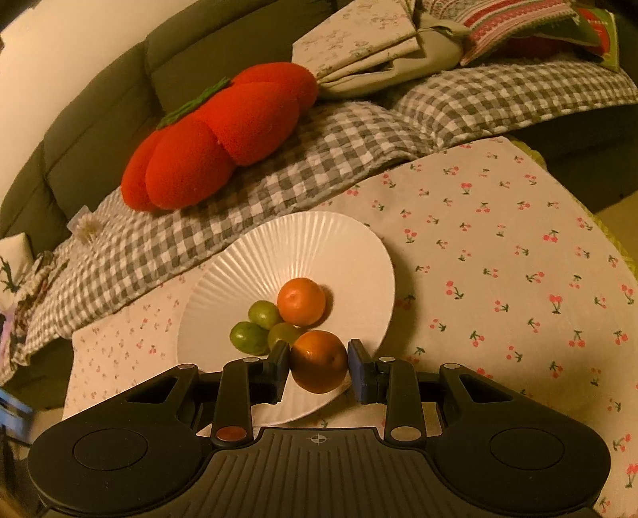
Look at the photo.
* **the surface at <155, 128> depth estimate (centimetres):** 72.0
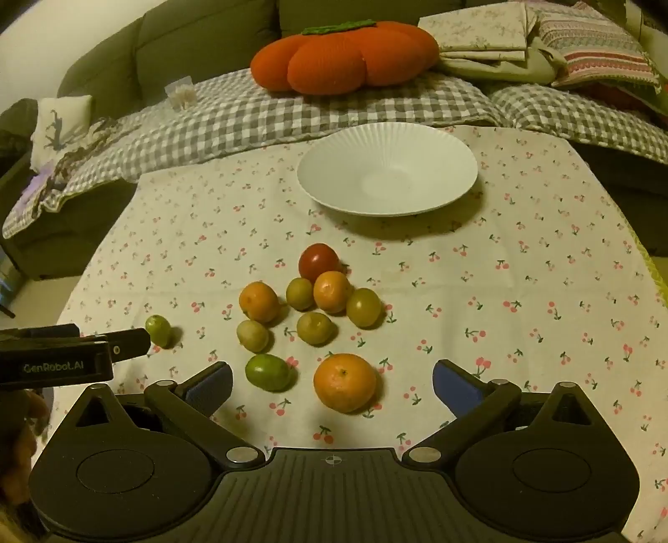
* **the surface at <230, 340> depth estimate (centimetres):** 26.9
